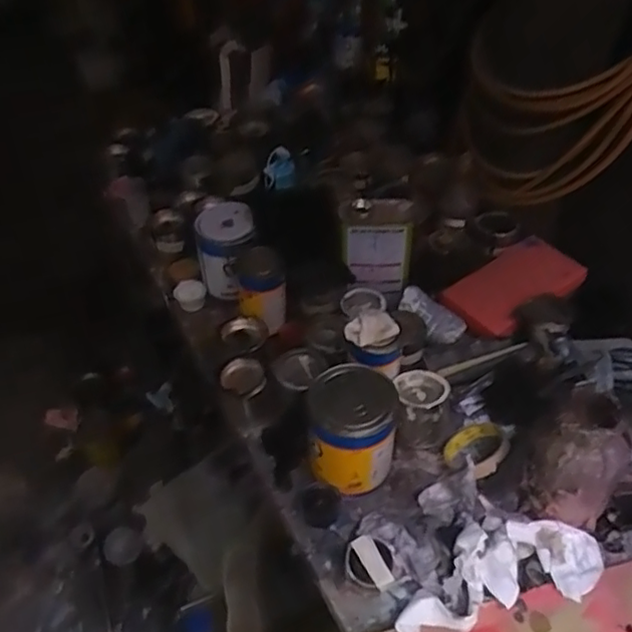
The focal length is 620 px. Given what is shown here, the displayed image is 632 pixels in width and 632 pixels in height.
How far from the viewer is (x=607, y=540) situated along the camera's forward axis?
71.4 cm

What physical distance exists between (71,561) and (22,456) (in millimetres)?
519

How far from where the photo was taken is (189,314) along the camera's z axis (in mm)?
1021

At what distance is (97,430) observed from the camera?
1.62m

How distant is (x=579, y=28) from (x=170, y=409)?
1.20m

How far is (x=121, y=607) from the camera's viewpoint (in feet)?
4.47

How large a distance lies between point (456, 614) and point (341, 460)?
0.643 ft

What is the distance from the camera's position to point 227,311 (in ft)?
3.28

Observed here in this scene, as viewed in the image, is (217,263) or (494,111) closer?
(217,263)

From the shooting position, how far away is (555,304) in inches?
35.51

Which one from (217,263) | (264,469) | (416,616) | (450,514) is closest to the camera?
(416,616)

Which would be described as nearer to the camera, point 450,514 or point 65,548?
point 450,514

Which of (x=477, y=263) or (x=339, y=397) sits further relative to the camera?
(x=477, y=263)

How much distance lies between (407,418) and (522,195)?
650 mm

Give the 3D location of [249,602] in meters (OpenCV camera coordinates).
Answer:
(-0.115, 0.494, 1.078)

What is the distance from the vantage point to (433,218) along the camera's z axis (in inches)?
39.65

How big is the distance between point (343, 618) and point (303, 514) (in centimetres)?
12.2

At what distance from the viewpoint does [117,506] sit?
1401 mm

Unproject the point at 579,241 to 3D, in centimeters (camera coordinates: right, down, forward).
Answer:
(51.1, -14.5, 121.3)

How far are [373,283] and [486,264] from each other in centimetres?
19.9

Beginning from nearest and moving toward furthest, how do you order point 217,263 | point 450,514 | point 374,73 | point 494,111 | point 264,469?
point 450,514
point 264,469
point 217,263
point 494,111
point 374,73

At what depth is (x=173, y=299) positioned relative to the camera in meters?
1.02

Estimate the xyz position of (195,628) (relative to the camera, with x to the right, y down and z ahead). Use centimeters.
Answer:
(-21.4, 55.3, 110.6)
